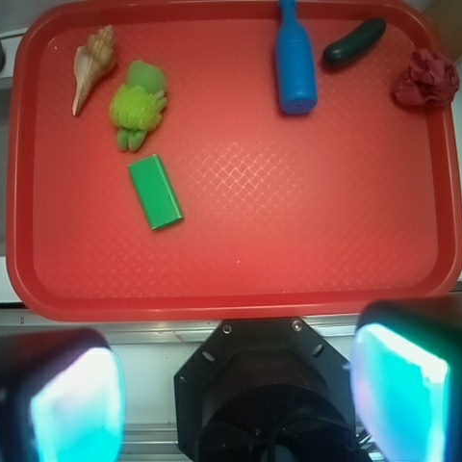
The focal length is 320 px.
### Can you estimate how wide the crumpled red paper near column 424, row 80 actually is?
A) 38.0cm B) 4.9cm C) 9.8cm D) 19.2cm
B

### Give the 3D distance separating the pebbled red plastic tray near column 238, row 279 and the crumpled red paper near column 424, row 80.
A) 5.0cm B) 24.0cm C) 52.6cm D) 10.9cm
B

